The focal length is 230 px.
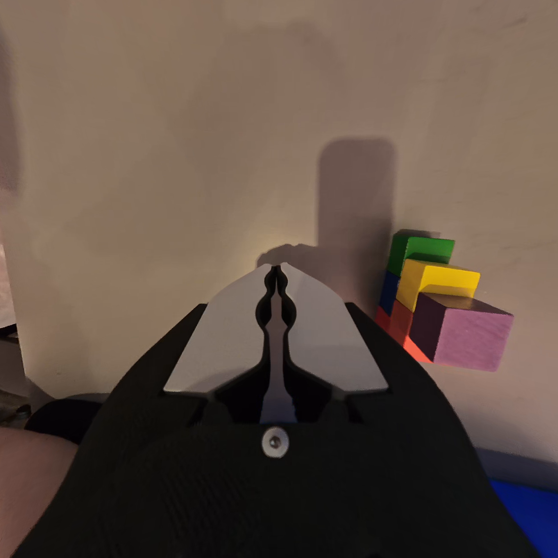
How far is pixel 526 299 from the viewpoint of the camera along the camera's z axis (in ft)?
0.512

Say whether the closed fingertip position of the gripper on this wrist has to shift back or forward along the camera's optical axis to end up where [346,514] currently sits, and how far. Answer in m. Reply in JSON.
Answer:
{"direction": "back", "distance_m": 0.105}

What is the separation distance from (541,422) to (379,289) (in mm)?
157

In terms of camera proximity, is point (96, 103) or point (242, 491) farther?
point (96, 103)

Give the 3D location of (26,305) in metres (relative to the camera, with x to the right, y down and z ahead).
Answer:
(-0.221, 0.023, 0.206)

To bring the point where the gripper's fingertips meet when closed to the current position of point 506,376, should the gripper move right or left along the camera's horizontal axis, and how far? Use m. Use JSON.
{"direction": "right", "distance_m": 0.165}

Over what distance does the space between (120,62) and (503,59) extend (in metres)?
0.233

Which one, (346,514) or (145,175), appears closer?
(346,514)

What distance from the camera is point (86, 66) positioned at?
158 mm

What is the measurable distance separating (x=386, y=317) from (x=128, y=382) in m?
0.140

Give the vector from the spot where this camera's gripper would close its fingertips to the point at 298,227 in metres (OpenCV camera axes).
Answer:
(0.015, -0.030, 0.020)

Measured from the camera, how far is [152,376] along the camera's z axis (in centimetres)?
6.8

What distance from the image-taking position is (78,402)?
218 mm

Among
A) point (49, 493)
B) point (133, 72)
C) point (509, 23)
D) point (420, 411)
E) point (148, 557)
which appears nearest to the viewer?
point (148, 557)

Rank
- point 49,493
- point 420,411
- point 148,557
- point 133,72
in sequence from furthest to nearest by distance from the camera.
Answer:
point 49,493 > point 133,72 > point 420,411 > point 148,557

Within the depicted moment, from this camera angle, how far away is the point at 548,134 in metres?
0.136

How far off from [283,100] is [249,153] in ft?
0.123

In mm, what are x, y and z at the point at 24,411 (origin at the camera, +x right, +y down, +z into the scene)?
(-1437, 750, 1323)

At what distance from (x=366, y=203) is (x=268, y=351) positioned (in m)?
0.125

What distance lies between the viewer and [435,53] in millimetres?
134

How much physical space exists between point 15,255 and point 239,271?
192mm

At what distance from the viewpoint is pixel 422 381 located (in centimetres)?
6.7

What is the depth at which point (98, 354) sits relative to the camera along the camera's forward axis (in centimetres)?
20.8

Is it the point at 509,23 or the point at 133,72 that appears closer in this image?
the point at 509,23

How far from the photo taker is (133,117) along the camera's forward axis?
0.162 m

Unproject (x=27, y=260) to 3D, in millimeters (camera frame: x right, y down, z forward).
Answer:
(-211, -15, 196)

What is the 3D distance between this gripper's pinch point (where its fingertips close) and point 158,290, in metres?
0.106
